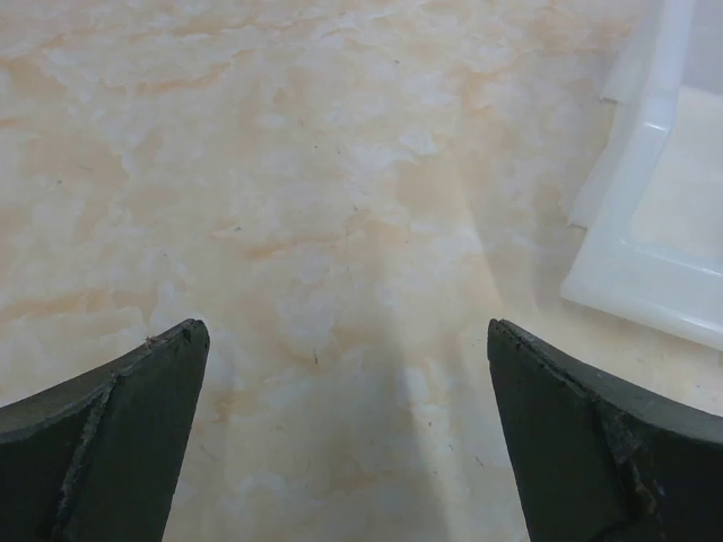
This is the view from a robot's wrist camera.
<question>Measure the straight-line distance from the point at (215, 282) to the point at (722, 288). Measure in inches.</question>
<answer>7.8 inches</answer>
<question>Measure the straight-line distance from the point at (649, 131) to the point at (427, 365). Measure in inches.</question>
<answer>4.5 inches</answer>
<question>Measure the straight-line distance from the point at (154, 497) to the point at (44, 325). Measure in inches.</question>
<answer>5.6 inches</answer>
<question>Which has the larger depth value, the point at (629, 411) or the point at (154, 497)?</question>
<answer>the point at (154, 497)</answer>
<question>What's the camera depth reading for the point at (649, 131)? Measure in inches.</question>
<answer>6.3 inches</answer>
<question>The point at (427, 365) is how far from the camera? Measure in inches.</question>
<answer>7.9 inches</answer>
